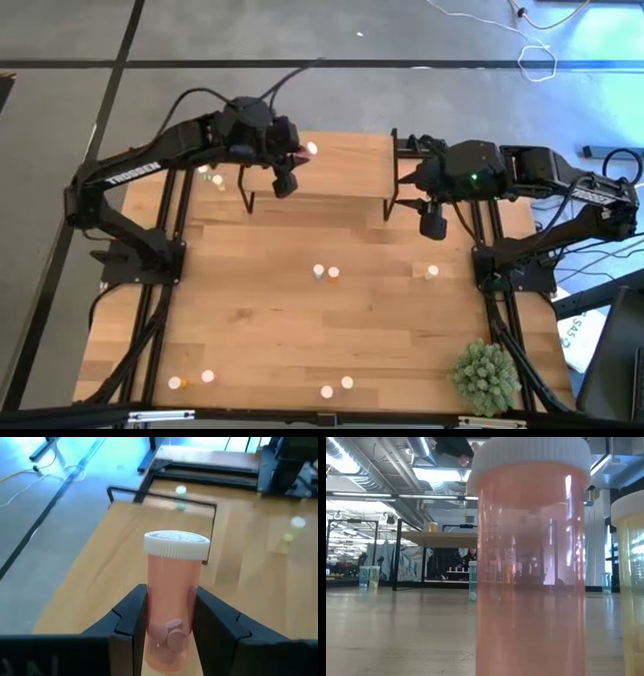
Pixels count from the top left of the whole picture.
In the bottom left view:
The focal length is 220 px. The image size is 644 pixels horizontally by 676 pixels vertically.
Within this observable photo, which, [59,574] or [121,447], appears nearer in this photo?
[59,574]

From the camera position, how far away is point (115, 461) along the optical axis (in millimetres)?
2017

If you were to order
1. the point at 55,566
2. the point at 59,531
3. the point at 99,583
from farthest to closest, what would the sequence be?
the point at 59,531
the point at 55,566
the point at 99,583

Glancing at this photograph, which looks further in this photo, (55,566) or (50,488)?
(50,488)

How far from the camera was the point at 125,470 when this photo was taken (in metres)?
1.927

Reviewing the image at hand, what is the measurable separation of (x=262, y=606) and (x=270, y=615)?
0.074 feet

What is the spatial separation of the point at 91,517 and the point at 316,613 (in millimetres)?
1559

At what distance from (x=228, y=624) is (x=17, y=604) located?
1.600 metres

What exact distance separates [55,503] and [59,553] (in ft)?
1.804

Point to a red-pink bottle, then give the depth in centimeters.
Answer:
(173, 590), 9.5 centimeters

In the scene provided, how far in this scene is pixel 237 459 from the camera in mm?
684

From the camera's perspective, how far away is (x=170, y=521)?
0.389 m

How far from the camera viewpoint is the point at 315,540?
509 mm

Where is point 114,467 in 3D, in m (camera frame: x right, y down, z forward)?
(-0.414, -0.815, 1.964)

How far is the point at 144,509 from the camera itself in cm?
41.0

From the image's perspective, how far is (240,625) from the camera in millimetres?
65

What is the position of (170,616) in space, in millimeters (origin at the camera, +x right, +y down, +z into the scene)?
(5, 27, 98)

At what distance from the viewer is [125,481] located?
6.053ft
